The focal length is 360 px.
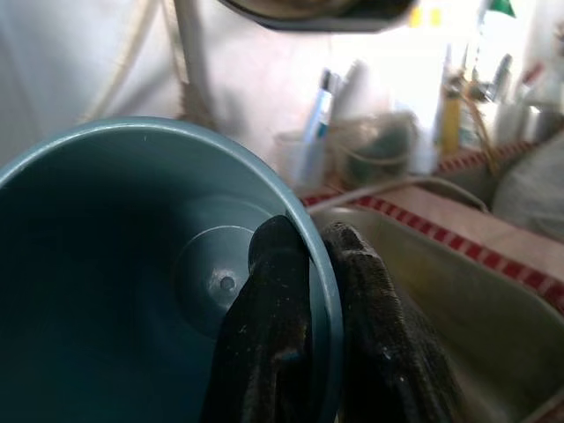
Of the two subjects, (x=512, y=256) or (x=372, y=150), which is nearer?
(x=512, y=256)

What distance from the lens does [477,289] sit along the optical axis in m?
0.341

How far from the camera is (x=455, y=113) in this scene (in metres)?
0.612

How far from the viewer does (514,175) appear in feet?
1.973

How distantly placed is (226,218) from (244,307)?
0.072 m

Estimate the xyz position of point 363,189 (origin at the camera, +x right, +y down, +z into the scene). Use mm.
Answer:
(105, -26, 469)

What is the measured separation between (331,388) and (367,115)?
0.542 meters

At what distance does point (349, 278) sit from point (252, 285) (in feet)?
0.063

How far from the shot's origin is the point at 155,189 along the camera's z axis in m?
0.106

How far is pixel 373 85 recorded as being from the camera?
54.2 centimetres

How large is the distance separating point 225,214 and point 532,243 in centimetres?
34.2

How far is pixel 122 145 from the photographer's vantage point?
0.075 meters

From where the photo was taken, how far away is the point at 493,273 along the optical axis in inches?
12.77

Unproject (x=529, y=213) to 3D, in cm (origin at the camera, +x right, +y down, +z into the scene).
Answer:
(38.9, 0.6, 55.7)

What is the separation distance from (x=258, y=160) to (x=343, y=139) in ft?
1.291

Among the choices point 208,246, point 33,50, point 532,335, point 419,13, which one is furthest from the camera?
point 419,13

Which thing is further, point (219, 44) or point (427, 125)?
point (427, 125)

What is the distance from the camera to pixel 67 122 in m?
0.369

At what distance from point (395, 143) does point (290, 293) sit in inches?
17.16

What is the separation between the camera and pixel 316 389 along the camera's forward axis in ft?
0.216

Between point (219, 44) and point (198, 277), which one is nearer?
point (198, 277)

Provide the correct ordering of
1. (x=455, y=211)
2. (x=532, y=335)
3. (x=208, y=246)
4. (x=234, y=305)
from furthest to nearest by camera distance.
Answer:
(x=455, y=211)
(x=532, y=335)
(x=208, y=246)
(x=234, y=305)

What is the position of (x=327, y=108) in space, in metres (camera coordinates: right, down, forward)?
(0.053, -0.124, 0.434)
